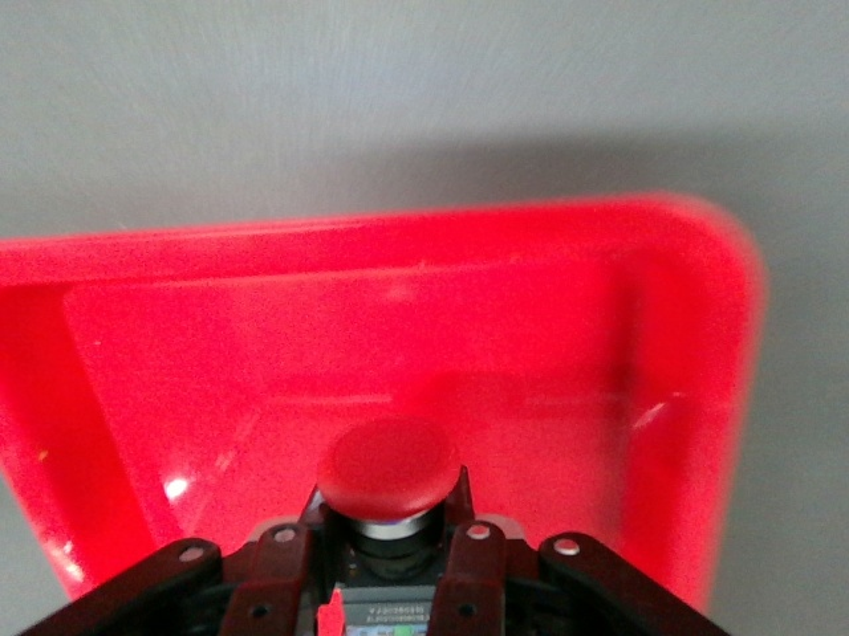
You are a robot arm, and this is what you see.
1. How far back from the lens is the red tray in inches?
8.0 in
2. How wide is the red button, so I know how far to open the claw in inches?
1.4 in
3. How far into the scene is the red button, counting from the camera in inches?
5.1 in
